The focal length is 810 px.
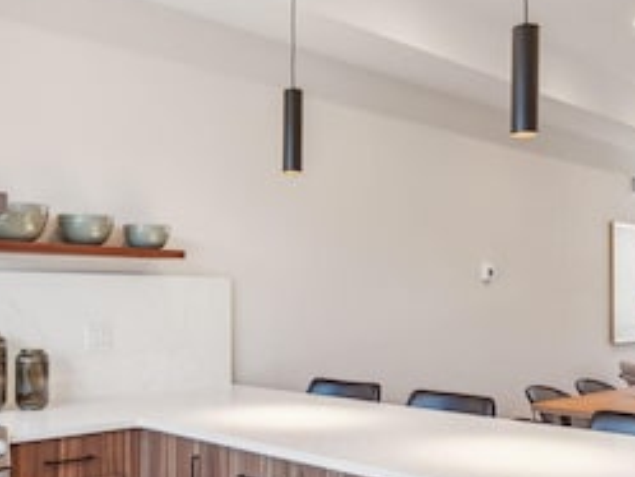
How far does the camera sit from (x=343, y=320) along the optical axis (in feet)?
15.5

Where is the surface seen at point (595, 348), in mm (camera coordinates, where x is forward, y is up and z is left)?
(7034, -958, -2367)

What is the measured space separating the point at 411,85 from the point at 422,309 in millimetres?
1446

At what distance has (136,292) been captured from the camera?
358 cm

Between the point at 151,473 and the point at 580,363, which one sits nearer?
the point at 151,473

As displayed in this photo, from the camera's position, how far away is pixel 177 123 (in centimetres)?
390

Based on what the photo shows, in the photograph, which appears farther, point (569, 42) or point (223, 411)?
point (569, 42)

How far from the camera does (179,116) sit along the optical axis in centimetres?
391

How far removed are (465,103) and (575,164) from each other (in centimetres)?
158

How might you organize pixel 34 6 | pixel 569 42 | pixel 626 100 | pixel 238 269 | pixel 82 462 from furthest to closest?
1. pixel 626 100
2. pixel 569 42
3. pixel 238 269
4. pixel 34 6
5. pixel 82 462

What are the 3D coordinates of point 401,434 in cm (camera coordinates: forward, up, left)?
(253, -62, -26)

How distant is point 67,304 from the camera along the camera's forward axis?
3.32 metres

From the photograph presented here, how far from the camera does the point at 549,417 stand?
15.4 feet

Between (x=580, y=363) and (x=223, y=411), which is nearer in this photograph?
(x=223, y=411)

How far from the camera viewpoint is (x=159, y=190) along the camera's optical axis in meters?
3.80

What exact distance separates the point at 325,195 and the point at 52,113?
5.67 ft

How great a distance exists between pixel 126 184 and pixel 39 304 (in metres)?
0.72

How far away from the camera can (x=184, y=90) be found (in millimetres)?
3951

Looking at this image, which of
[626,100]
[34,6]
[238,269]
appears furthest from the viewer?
[626,100]

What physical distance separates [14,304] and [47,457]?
0.79m

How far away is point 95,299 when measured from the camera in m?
3.42

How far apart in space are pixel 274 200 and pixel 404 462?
2.44 metres

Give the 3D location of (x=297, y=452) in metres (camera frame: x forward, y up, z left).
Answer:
(2.26, -0.61, 0.06)
